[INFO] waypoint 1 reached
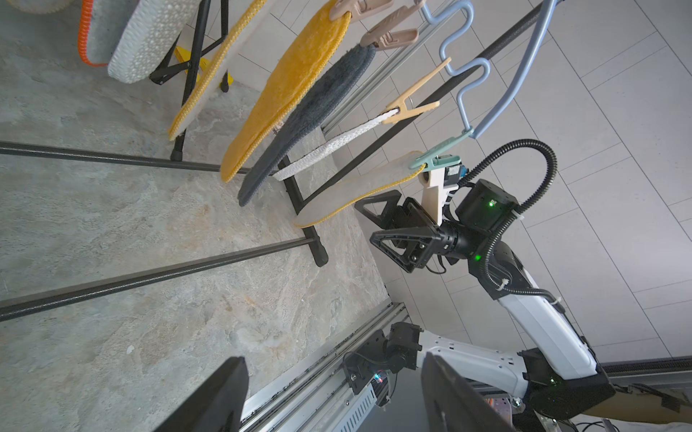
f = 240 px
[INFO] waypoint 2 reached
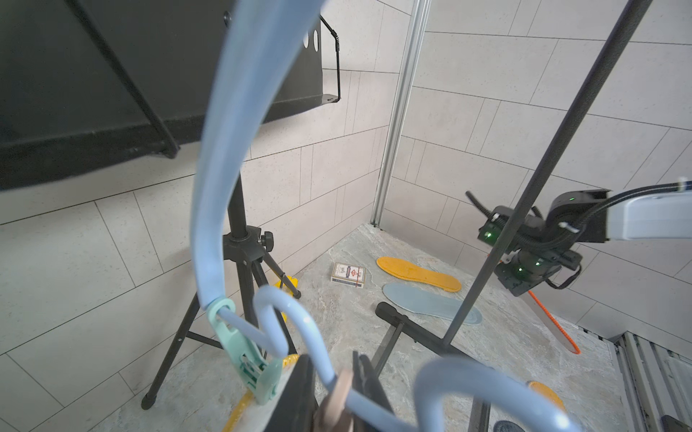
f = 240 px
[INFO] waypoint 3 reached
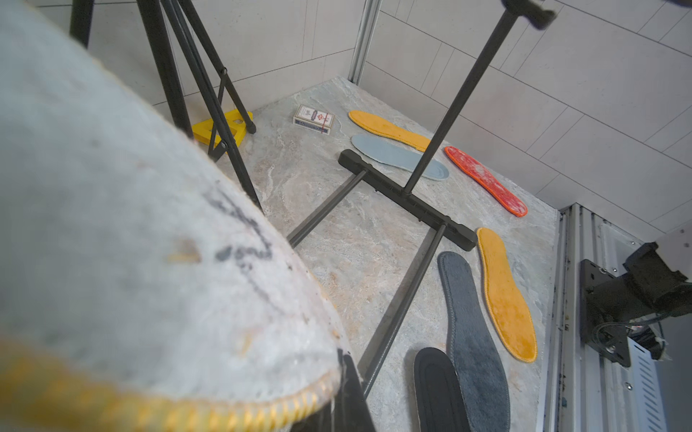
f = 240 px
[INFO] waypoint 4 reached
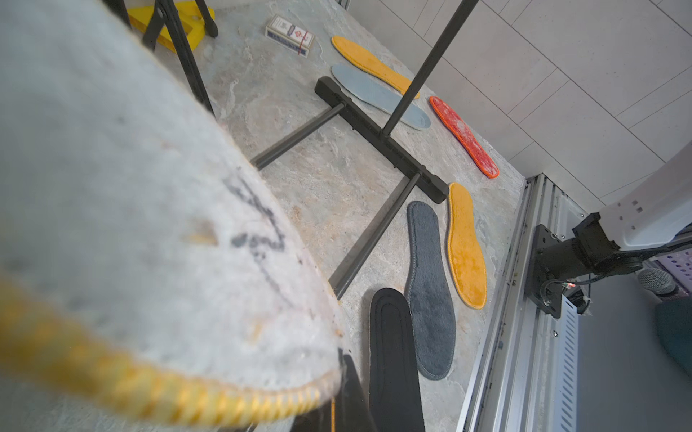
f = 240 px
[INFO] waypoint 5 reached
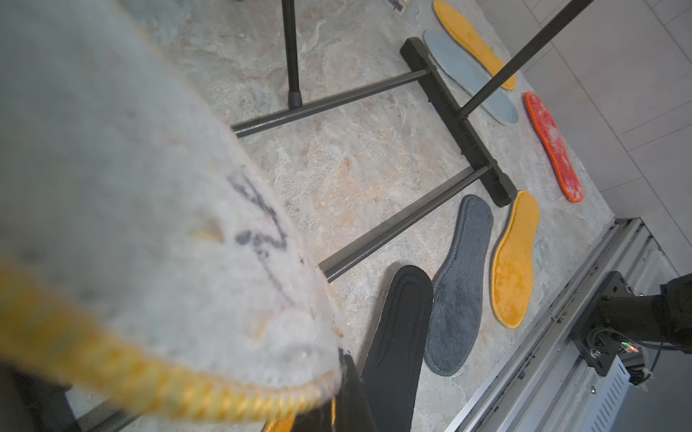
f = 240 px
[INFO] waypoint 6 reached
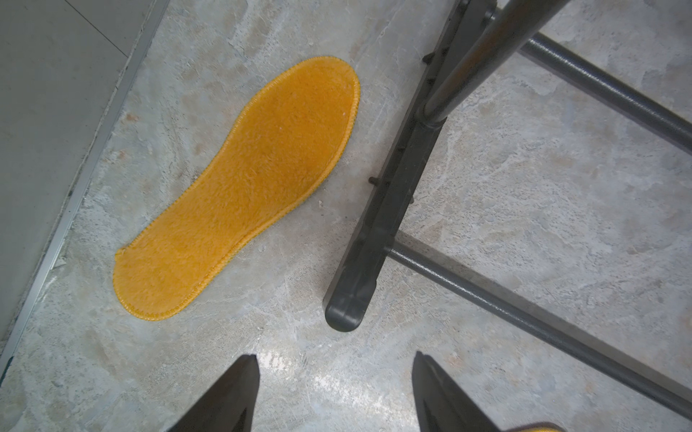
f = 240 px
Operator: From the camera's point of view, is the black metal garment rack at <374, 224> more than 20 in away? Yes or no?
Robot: no
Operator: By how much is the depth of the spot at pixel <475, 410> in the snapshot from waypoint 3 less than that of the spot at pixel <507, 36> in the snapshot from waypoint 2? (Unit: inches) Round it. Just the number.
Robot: 11
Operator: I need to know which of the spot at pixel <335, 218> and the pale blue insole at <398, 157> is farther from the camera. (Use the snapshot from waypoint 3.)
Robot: pale blue insole at <398, 157>
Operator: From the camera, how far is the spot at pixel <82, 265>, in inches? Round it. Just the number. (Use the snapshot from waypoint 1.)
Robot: 12
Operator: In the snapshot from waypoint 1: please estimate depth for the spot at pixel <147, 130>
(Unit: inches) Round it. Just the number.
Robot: 17
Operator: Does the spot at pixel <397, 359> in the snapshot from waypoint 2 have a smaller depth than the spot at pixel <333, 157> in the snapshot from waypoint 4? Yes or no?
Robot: no
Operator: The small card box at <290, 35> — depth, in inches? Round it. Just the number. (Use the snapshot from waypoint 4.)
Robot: 20
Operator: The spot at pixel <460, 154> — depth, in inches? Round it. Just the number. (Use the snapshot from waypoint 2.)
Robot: 29
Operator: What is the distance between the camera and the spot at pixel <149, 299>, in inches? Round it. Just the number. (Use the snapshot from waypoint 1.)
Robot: 13
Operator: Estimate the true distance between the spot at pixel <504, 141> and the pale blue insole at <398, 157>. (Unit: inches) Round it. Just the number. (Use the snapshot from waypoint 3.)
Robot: 14
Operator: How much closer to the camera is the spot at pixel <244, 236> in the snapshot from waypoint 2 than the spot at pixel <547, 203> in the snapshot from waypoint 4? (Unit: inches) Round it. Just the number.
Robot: 12
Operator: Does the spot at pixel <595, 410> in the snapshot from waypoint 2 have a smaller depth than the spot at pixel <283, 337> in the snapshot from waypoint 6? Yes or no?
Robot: no
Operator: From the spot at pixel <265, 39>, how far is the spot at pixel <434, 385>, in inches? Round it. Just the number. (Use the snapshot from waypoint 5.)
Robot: 19
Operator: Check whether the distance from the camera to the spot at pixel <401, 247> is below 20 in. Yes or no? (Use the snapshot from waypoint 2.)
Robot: no
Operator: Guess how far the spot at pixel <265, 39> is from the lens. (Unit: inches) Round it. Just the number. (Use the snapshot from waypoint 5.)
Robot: 13
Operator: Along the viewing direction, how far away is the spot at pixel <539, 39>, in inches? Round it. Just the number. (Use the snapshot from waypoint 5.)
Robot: 12
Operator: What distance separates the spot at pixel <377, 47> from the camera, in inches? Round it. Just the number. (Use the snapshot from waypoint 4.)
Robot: 26
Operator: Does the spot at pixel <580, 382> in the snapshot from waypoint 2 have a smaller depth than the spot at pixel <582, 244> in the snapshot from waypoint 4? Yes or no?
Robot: no
